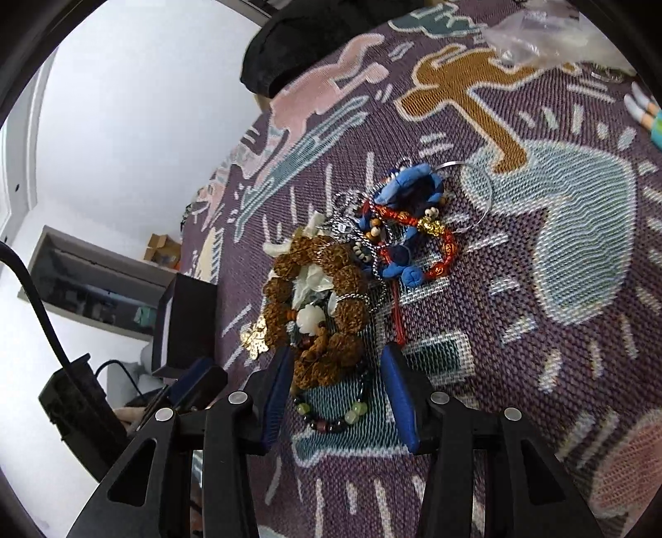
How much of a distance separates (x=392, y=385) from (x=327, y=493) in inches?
4.04

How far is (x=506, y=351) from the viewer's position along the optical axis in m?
0.090

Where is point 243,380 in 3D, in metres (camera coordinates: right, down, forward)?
(-0.083, 0.087, 0.211)

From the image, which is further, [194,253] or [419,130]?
[194,253]

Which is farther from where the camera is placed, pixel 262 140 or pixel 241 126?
pixel 241 126

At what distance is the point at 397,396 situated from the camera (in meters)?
0.080

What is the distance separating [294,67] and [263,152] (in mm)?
237

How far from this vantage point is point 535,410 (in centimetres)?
7.2

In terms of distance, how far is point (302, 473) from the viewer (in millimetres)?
138

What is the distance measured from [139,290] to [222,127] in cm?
218.9

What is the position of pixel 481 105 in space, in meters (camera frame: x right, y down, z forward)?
(0.104, -0.127, 0.125)

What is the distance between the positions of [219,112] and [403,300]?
69.07 inches

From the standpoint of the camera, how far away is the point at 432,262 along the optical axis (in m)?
0.128

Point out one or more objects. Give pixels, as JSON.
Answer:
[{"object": "brown bead bracelet", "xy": [351, 314]}]

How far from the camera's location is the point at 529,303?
0.290 ft

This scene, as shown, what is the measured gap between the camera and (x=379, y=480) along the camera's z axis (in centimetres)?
10.6

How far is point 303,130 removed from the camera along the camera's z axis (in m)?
0.283

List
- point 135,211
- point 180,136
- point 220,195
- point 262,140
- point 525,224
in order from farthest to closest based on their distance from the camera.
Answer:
point 135,211, point 180,136, point 220,195, point 262,140, point 525,224
